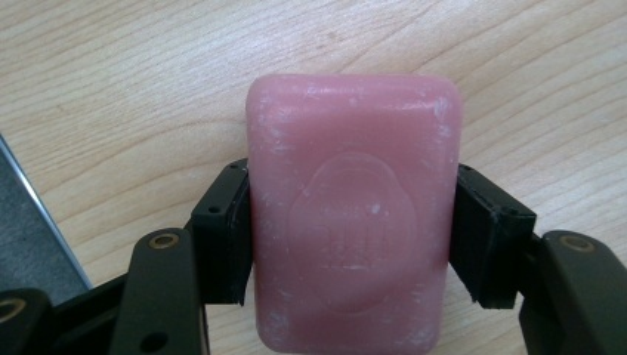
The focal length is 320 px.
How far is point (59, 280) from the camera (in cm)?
89.3
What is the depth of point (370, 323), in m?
0.080
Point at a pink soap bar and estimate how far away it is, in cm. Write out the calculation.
Position in the image: (354, 135)
Endpoints: (253, 214), (451, 214)
Size in the image = 451 − 253 = 198 px
Real size ≈ 4.8 cm
Distance = focal length × real size / size in the image = 320 × 4.8 / 198 = 7.8 cm
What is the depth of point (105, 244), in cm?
12.2
